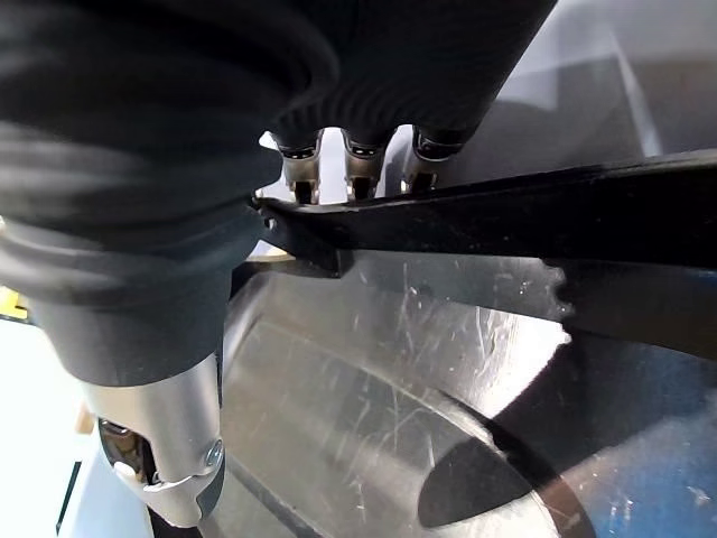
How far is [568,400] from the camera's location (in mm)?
108

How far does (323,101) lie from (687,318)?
108 millimetres

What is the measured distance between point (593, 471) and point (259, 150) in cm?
12.1

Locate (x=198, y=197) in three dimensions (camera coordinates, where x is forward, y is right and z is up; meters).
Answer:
(0.054, -0.022, 0.013)

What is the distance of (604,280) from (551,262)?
0.62 inches

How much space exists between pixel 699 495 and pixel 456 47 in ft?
0.386

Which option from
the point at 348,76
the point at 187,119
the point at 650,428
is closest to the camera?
the point at 187,119

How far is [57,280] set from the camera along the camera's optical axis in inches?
2.04

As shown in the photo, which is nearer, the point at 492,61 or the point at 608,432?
the point at 492,61

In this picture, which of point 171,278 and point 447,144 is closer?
point 171,278

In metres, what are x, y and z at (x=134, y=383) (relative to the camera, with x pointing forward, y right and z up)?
(0.067, -0.039, -0.018)

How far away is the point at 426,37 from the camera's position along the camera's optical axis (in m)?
0.061

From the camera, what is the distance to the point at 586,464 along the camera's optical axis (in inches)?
3.99

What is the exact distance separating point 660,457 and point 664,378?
0.021 meters

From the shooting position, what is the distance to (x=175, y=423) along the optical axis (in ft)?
0.247

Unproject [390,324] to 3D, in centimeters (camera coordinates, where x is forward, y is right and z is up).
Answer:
(15.8, 2.2, -1.7)

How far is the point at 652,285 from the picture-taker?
99mm

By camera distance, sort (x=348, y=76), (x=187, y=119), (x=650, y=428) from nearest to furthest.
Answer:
(x=187, y=119)
(x=348, y=76)
(x=650, y=428)

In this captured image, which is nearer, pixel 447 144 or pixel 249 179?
pixel 249 179

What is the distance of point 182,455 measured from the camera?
8.2 cm

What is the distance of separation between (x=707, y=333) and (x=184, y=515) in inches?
5.63

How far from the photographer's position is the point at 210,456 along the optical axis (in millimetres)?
88

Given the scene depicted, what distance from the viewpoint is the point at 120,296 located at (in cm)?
5.5
